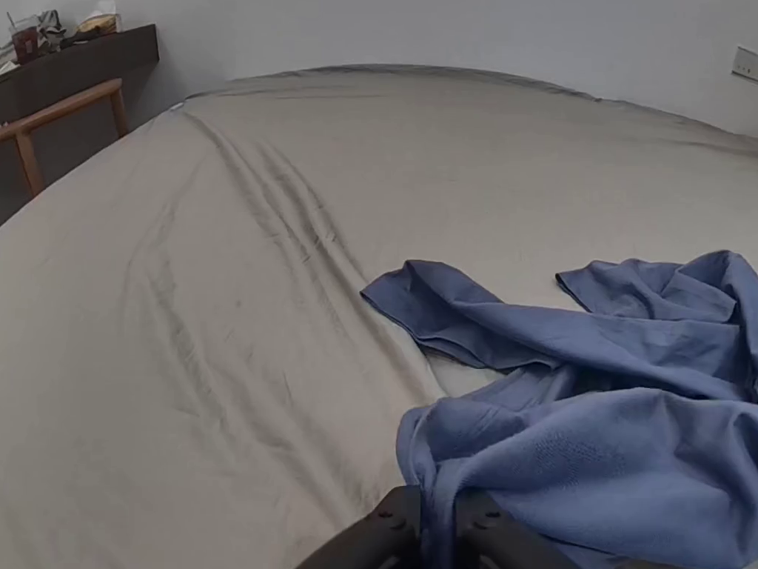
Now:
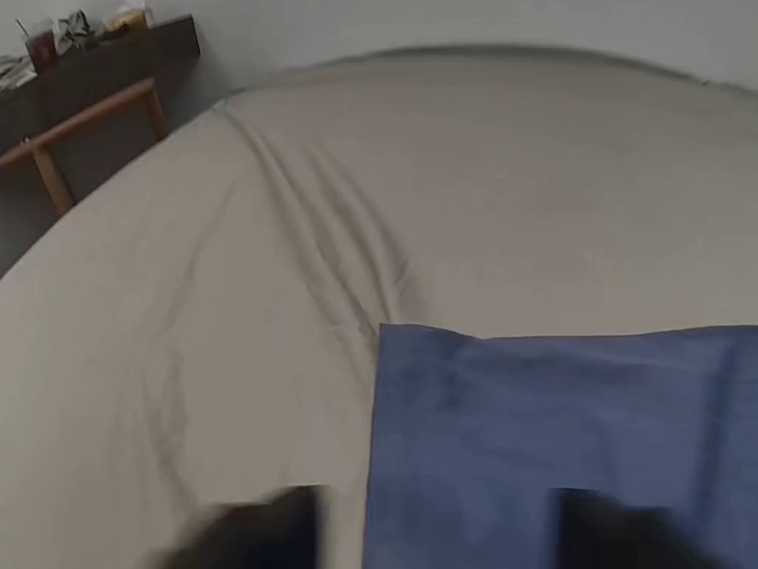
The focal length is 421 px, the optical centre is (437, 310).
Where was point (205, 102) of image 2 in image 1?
[163, 105]
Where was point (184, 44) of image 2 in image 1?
[146, 50]
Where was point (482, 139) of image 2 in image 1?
[387, 137]
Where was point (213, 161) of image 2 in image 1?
[180, 147]
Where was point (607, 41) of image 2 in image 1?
[513, 64]
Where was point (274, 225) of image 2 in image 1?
[233, 187]
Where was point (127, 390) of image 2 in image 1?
[131, 277]
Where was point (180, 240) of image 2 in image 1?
[161, 197]
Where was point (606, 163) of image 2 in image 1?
[477, 152]
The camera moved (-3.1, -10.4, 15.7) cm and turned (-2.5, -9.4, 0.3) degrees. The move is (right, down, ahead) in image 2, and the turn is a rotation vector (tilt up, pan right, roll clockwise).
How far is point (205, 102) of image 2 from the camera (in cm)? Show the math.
In image 1: (163, 105)
Lens distortion: too large to triangulate
Depth by eye ≈ 115.4 cm
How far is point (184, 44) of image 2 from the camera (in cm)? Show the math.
In image 1: (146, 50)
Lens distortion: too large to triangulate
Depth by eye ≈ 95.2 cm
